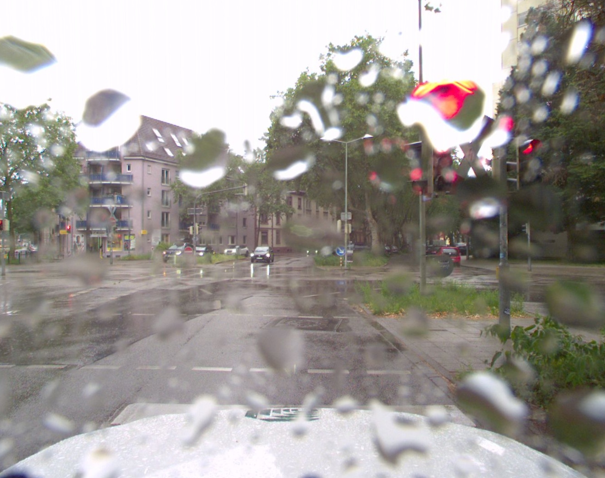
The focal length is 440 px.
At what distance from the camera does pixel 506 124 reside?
7.07m

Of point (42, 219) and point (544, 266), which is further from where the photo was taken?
point (42, 219)

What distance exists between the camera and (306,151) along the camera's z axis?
3459 centimetres

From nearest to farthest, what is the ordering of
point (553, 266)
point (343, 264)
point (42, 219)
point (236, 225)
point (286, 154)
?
point (553, 266) < point (343, 264) < point (286, 154) < point (42, 219) < point (236, 225)

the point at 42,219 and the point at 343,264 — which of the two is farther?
the point at 42,219

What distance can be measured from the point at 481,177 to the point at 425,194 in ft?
2.91

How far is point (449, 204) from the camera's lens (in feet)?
24.1

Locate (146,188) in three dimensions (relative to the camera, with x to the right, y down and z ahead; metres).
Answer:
(-19.23, -6.09, 53.05)

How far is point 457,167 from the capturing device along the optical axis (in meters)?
7.18

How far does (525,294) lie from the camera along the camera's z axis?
9.87 metres

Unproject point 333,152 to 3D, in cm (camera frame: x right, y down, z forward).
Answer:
(255, -738, 3875)

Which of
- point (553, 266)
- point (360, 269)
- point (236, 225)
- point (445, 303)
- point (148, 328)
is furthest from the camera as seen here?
point (236, 225)

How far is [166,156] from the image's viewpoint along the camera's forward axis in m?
56.2

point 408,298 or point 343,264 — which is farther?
point 343,264

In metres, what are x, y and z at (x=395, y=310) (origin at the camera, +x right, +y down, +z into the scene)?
(1.92, 1.49, 9.50)

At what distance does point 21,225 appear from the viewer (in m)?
56.3

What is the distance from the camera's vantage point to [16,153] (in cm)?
3402

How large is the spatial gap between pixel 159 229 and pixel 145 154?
925 centimetres

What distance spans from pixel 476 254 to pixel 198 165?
109 feet

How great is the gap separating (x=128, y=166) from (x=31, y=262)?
19439 mm

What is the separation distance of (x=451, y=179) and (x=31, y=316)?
349 inches

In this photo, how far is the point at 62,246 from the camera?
189 feet

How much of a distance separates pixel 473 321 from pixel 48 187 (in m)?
34.1
